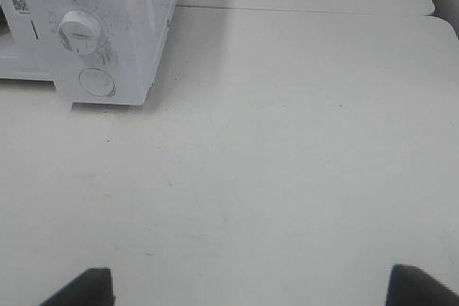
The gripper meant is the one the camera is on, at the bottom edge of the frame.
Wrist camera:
Compared with the jaws, the microwave at (80,28) is off to the left.
Only counting the approach direction, the microwave at (80,28) is forward of the fingertip plane by 35.5 cm.
The approach-axis offset between the TCP and the round button at (96,82) is 40.3 cm.
Relative to the end effector, the round button at (96,82) falls on the left.
